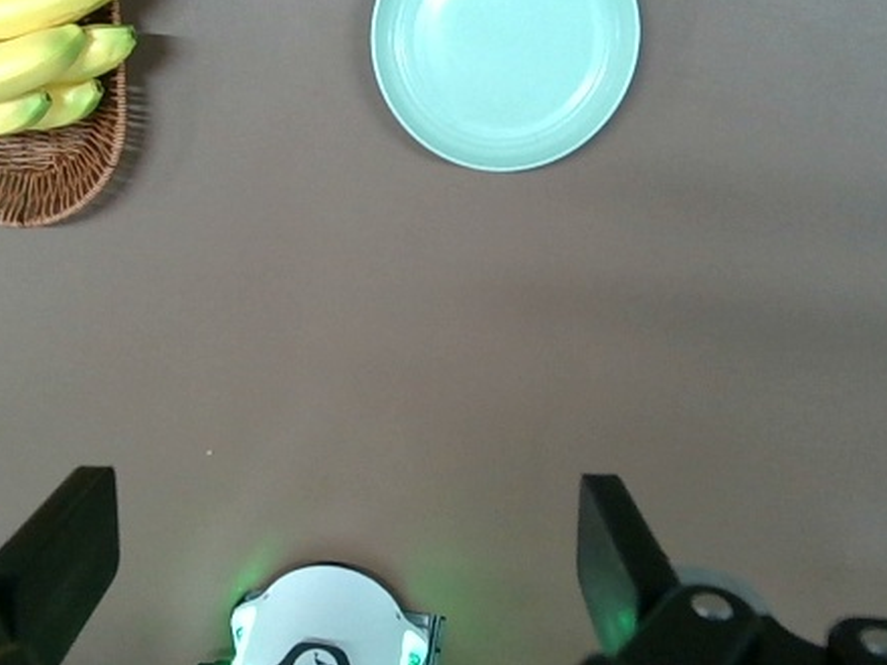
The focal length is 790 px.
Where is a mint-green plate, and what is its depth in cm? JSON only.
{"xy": [506, 7], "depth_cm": 59.6}
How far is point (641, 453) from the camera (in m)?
0.682
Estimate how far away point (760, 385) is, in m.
0.658
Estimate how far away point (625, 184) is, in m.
0.626
